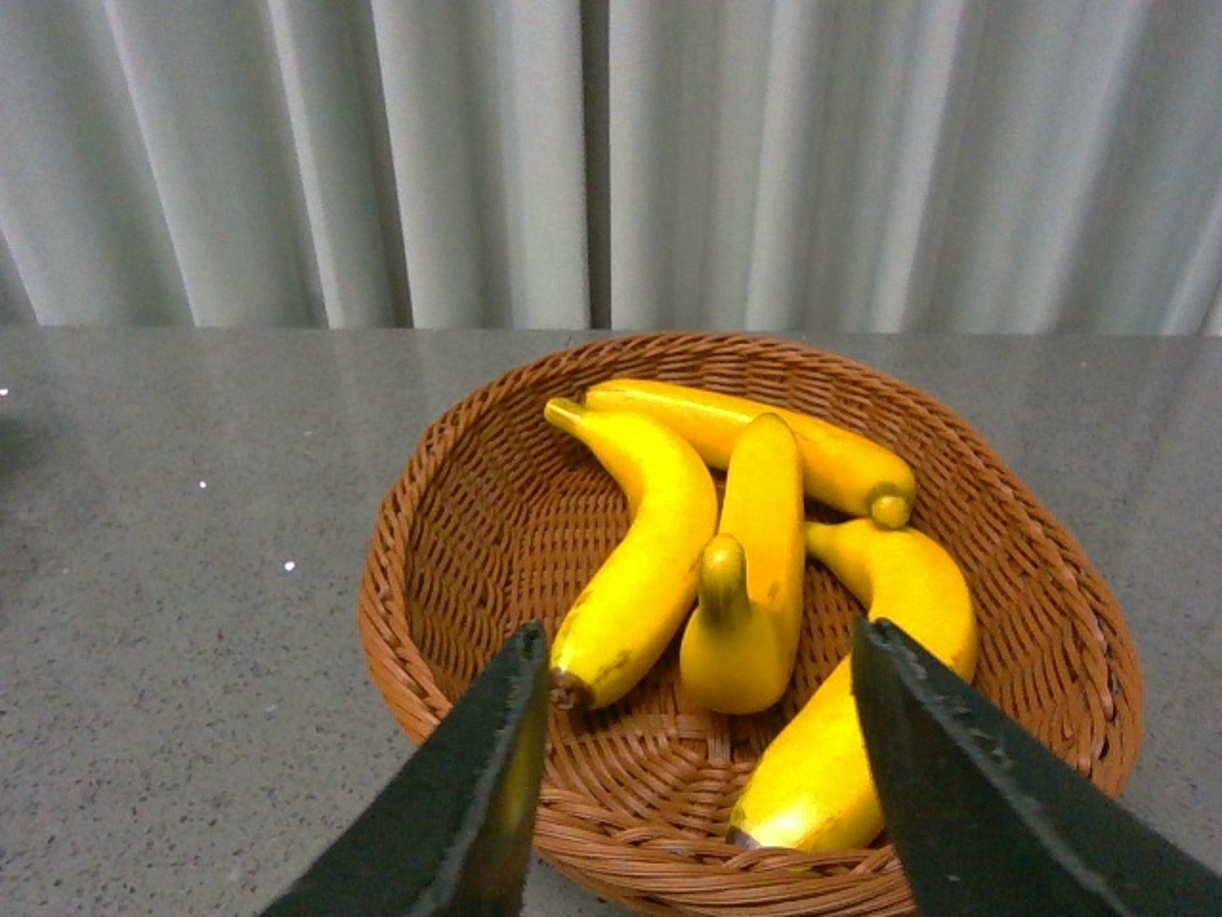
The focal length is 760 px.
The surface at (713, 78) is 19.4 cm above the tabletop.
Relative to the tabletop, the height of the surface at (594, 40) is 22.0 cm.
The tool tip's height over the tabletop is 15.9 cm.
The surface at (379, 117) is 16.6 cm above the tabletop.
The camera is 22.9 cm above the tabletop.
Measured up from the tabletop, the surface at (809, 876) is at 6.6 cm.
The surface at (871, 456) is 5.6 cm above the tabletop.
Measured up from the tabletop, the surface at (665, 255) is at 5.8 cm.
